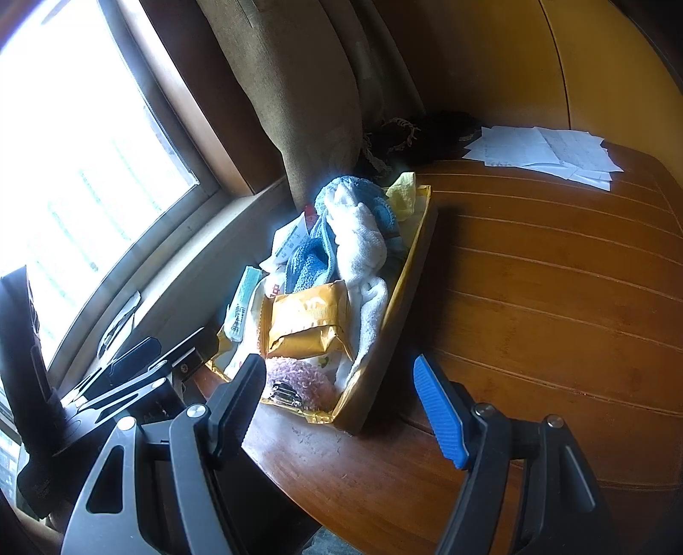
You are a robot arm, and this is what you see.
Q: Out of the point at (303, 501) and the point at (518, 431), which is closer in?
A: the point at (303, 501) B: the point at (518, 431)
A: B
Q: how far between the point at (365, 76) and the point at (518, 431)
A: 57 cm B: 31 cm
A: A
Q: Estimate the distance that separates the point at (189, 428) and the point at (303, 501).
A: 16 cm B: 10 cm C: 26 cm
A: A
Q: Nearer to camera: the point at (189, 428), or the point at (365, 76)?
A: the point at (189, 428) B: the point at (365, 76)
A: A
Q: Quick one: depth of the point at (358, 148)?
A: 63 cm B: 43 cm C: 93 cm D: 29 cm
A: B
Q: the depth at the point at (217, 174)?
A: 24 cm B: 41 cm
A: B
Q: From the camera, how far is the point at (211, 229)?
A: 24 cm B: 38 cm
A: B
